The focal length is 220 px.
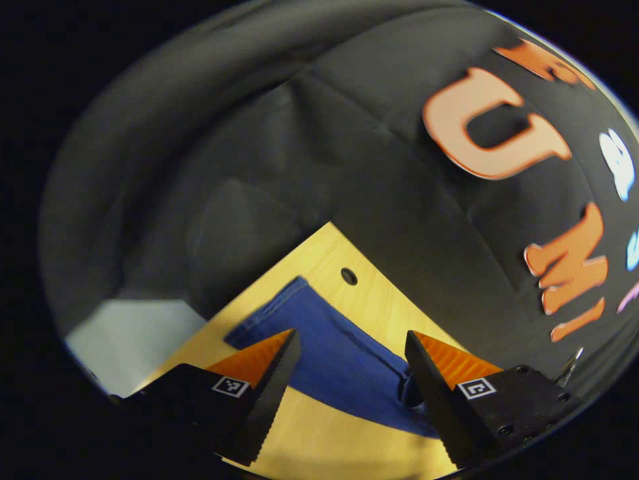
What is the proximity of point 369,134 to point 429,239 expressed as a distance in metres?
0.36

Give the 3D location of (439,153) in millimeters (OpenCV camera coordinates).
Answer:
(282, -244, 418)

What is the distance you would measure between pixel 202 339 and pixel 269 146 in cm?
51.5

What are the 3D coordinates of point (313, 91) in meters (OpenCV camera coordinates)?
(-0.034, -0.400, 0.390)

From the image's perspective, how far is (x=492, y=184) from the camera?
0.37 m

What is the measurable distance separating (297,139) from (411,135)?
0.948 ft

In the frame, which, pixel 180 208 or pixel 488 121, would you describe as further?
pixel 180 208

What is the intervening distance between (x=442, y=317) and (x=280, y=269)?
0.61 m

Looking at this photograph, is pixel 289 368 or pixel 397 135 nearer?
pixel 289 368

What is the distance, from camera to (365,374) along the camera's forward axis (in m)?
0.34

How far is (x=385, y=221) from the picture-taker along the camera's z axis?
586 mm

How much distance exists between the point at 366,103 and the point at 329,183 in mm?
277

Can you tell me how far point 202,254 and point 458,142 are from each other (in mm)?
908

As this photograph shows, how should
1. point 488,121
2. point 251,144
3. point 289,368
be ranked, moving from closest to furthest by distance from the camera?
1. point 289,368
2. point 488,121
3. point 251,144

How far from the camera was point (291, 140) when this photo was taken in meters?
0.50

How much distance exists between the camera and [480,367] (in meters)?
0.07

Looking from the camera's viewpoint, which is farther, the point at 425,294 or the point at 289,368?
the point at 425,294

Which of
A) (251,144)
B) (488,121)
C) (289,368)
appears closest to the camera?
(289,368)

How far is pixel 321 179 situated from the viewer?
590 mm

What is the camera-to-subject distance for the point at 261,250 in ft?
2.48

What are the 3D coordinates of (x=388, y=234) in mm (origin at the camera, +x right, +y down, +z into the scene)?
(202, -19, 602)

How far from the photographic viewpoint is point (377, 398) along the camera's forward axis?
11.87 inches

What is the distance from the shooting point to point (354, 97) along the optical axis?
0.40 m
